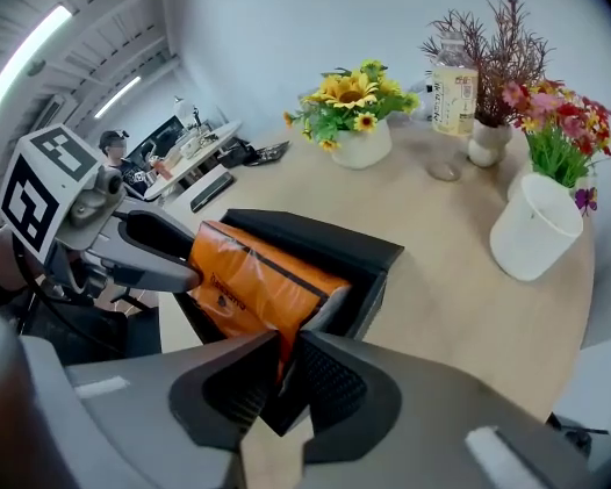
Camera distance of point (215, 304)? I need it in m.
The camera is 0.138 m from point (215, 304).
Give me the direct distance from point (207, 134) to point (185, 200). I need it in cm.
Roughly 90.7 cm.
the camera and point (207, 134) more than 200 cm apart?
no
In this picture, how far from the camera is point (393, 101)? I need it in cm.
Somewhere near 22.8 cm.
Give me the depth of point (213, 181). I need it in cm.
About 52.6 cm from the camera.
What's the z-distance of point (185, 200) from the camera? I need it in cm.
Close to 56.7 cm.
